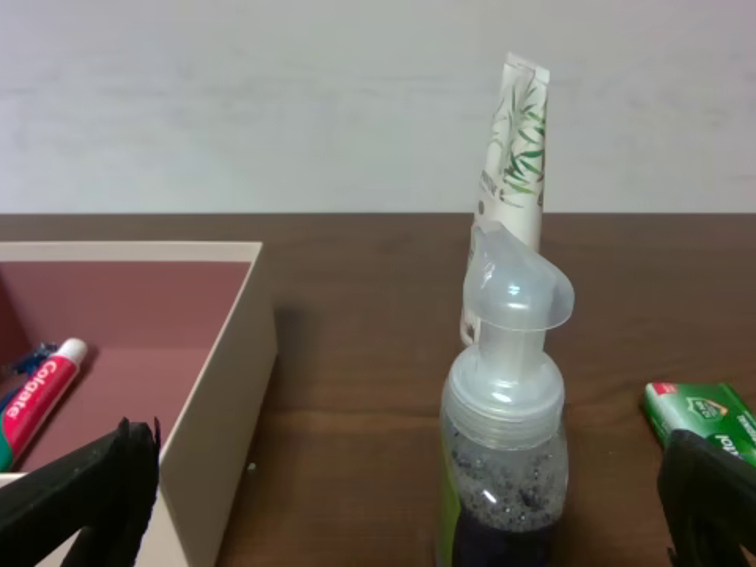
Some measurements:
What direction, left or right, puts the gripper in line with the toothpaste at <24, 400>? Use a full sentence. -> From the hand's current position, the toothpaste at <24, 400> is to the left.
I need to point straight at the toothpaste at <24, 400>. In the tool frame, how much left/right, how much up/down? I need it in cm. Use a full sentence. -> The alignment correction needed for the toothpaste at <24, 400> in the gripper frame is 23.7 cm left and 12.6 cm down.
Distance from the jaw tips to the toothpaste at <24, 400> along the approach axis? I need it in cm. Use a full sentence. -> The forward offset of the toothpaste at <24, 400> from the gripper's fingertips along the tool axis is 18.0 cm.
